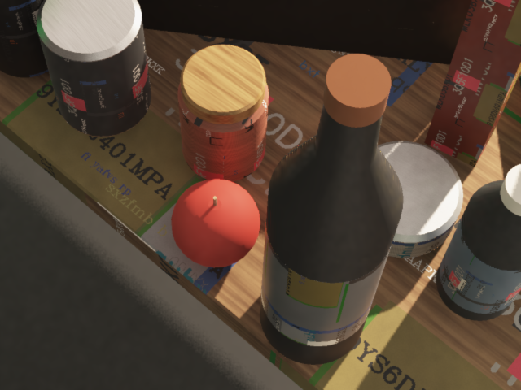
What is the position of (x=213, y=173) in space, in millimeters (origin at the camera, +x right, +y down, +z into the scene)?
(-35, -16, 765)

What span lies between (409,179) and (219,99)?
156 mm

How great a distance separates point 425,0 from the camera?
77.1 cm

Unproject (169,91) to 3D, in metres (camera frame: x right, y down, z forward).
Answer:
(-0.073, -0.084, 0.820)

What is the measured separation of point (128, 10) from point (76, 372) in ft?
3.036

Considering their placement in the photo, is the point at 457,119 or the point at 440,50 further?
the point at 440,50

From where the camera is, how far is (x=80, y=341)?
5.107 ft

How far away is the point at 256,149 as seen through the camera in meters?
0.755

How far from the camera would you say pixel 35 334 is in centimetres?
156.0

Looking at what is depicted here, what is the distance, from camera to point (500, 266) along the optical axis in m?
0.651

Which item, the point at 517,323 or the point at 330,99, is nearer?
the point at 330,99

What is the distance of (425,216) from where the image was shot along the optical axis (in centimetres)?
73.4

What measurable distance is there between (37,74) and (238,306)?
0.254m

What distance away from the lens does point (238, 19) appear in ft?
2.694

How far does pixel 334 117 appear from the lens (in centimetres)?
47.5

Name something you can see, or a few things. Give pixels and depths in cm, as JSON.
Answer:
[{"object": "jar", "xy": [223, 112], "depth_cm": 69.5}]

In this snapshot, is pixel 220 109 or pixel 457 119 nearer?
pixel 220 109

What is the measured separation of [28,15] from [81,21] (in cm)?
6.0
